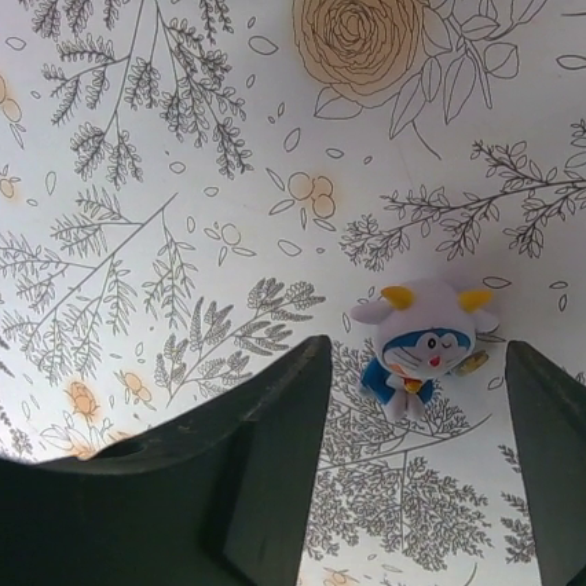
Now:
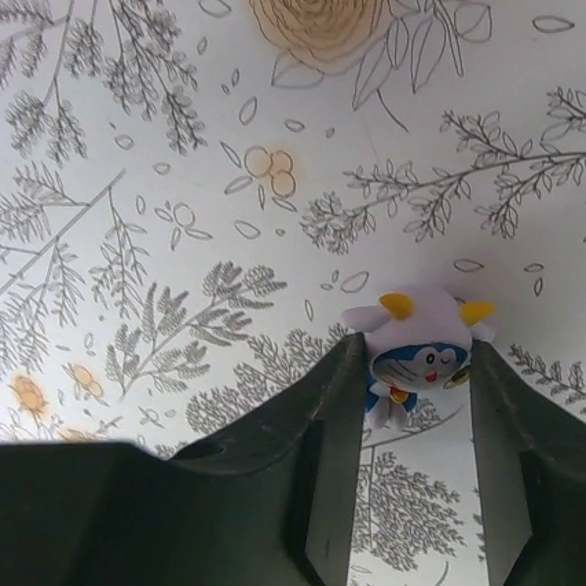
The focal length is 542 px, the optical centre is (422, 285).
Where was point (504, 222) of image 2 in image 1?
[530, 242]
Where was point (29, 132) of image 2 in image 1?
[91, 159]
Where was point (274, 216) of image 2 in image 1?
[315, 236]
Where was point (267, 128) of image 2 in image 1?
[309, 155]
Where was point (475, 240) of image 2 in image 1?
[503, 259]
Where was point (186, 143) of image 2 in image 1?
[234, 169]
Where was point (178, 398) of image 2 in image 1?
hidden
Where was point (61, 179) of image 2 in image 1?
[118, 201]
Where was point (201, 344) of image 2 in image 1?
[244, 354]
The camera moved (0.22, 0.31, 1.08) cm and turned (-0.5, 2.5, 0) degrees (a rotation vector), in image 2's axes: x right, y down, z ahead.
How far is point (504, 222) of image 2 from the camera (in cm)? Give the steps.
Same point in image 1: (530, 242)
Lens distortion: small
Without the rotation = (530, 242) rotated by (0.5, -2.5, 0) degrees = (506, 238)
Shift in y = 238 − 222 = 16 px
Pixels from centre = 238 − 285 = -47 px
Depth = (focal length × move down − pixels from centre × move ahead) / shift = (542 × 0.31 − (-47) × 1.08) / 16 = (168.02 − (-50.76)) / 16 = 218.78 / 16 = 13.7 cm
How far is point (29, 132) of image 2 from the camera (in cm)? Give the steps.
Same point in image 1: (91, 159)
Lens distortion: too large to triangulate
Depth by eye ≈ 18.3 cm
